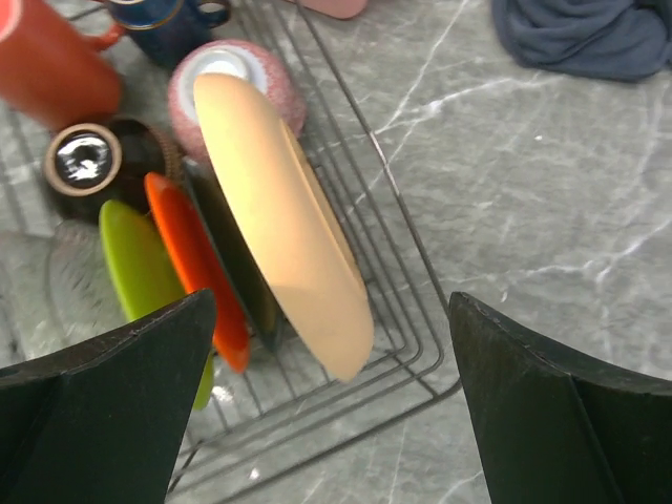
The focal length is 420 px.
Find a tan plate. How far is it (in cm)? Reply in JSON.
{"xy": [286, 219], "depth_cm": 17.4}
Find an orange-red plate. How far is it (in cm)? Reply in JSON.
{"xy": [181, 228], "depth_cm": 24.6}
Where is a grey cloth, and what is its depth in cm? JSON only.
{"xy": [601, 39], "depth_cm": 38.2}
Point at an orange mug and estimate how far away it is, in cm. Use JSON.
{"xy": [57, 79], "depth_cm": 30.1}
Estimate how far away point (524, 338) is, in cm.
9.8
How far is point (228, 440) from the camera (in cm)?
35.0
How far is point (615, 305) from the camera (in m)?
0.37
